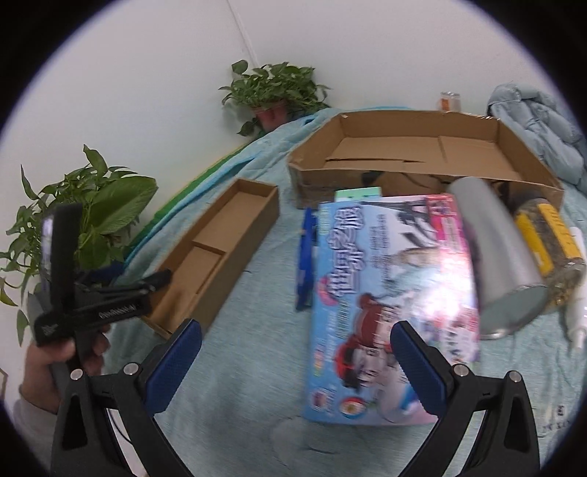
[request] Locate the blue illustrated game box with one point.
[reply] [385, 294]
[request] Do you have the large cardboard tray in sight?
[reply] Yes
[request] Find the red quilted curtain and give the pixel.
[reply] Can't see any red quilted curtain
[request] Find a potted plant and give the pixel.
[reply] [275, 92]
